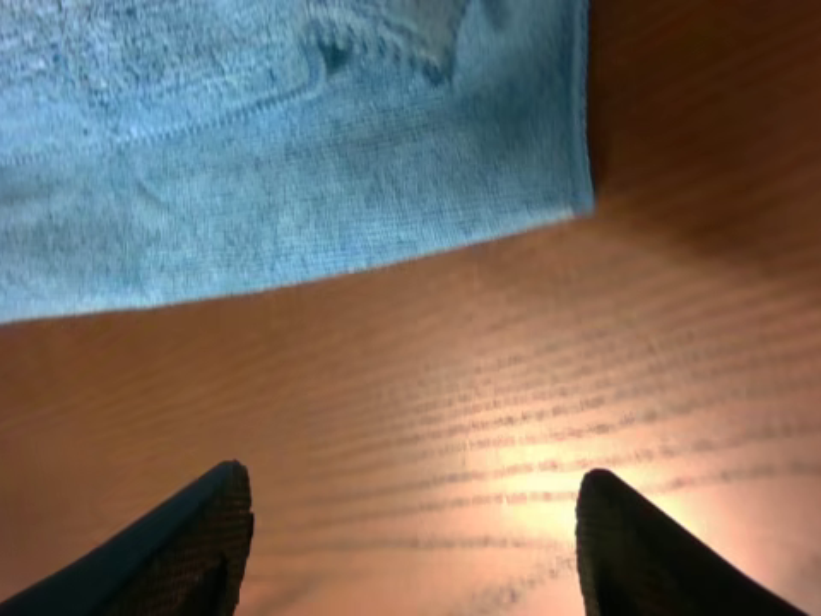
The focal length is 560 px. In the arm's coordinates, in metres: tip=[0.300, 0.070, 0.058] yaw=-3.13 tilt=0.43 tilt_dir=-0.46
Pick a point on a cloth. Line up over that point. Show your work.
Cloth: at (146, 153)
Spot straight below the gripper: (507, 375)
Offset right in the picture ≈ -0.120 m
Offset up in the picture ≈ 0.061 m
Picture right, in the arm's axes = (cos(yaw), sin(yaw)) = (cos(-3.13), sin(-3.13)) = (-1.000, -0.012)
Picture up, in the arm's axes = (-sin(yaw), cos(yaw)) = (0.012, -1.000)
Move = offset right × picture right + offset up × picture up = -0.120 × (-1.000, -0.012) + 0.061 × (0.012, -1.000) = (0.121, -0.060) m
New position = tip + move = (0.300, 0.070) + (0.121, -0.060) = (0.421, 0.010) m
Length of the move = √(0.121² + (-0.060)²) = 0.135 m
Lined up to begin with (within 0.02 m)? 0.135 ≥ 0.02, so no
